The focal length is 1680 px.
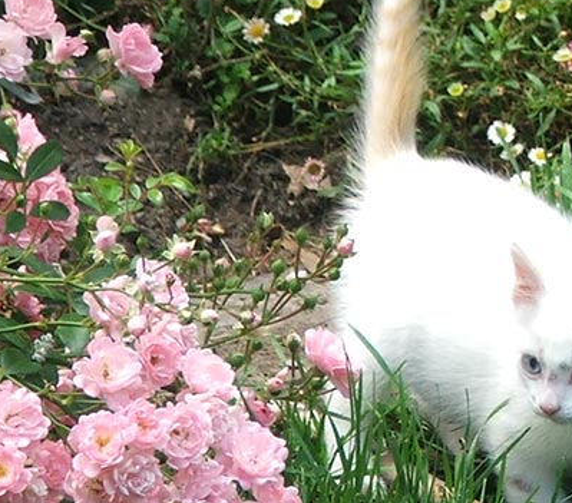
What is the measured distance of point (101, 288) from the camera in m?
2.69

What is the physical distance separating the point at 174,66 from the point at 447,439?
183 cm

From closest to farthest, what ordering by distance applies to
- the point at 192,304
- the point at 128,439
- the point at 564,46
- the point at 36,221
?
the point at 128,439
the point at 36,221
the point at 192,304
the point at 564,46

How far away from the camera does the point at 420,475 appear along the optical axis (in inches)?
128

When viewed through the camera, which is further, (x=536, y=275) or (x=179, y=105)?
(x=179, y=105)

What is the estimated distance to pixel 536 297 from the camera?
3.34m

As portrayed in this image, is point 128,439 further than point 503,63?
No

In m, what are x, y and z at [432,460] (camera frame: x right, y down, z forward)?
(0.32, 0.46, 3.68)

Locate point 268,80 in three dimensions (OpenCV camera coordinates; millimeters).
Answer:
(-53, -521, 5110)

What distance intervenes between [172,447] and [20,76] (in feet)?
2.30

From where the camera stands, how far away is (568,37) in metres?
4.99

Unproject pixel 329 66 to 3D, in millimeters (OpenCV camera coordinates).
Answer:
(128, -550, 4976)

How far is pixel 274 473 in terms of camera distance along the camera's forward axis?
9.04 ft

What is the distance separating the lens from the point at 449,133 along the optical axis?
16.1ft

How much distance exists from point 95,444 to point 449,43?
8.96ft

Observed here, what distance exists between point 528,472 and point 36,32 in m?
1.35

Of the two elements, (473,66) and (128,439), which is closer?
(128,439)

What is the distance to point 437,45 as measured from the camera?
4990 millimetres

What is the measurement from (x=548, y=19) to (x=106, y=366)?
2728 mm

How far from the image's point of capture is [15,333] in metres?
2.82

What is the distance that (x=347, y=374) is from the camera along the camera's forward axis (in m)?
3.06

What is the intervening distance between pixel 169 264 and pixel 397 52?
44.6 inches

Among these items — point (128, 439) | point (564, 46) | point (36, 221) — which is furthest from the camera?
point (564, 46)
